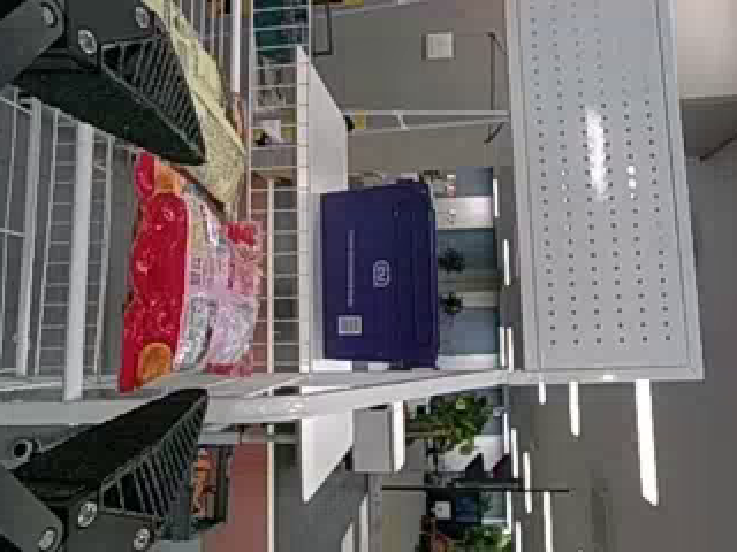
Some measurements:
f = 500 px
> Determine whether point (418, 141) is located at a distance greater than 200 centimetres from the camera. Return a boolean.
true
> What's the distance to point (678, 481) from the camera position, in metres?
3.248
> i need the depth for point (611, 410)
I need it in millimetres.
4626
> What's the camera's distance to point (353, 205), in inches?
58.6
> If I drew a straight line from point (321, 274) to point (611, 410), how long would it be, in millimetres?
4179
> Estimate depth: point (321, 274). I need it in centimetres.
150.2
